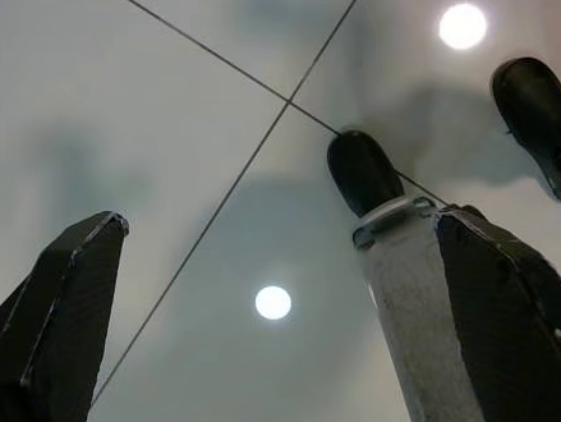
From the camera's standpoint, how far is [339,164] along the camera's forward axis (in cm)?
61.6

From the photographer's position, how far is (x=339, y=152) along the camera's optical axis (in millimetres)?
614

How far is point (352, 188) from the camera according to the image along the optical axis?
0.616 m

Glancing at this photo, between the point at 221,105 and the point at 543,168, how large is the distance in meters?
0.383

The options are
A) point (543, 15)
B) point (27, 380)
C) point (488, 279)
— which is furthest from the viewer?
point (543, 15)

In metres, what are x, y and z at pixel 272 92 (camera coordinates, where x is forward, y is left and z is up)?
(0.615, 0.009, 0.141)

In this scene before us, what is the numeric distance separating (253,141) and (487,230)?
0.546 meters

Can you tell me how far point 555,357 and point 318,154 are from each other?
56.6 cm

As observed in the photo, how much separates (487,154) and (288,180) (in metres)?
0.236

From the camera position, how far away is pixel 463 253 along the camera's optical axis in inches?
4.05

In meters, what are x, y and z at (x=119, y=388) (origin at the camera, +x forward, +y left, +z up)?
(0.721, 0.223, -0.245)

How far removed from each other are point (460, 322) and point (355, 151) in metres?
0.510

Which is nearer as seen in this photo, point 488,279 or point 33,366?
point 33,366

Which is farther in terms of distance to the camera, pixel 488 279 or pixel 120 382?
pixel 120 382

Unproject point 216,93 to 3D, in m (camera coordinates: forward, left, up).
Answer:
(0.623, 0.078, 0.143)

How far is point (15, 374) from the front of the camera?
0.065 meters

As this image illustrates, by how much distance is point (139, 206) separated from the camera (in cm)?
66.0

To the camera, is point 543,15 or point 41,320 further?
point 543,15

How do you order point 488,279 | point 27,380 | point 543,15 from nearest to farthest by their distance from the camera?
1. point 27,380
2. point 488,279
3. point 543,15

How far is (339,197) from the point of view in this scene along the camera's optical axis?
64.3 centimetres

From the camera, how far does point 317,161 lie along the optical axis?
2.085 feet

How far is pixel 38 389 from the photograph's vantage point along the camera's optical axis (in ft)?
0.227

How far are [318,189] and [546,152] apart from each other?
0.257 m
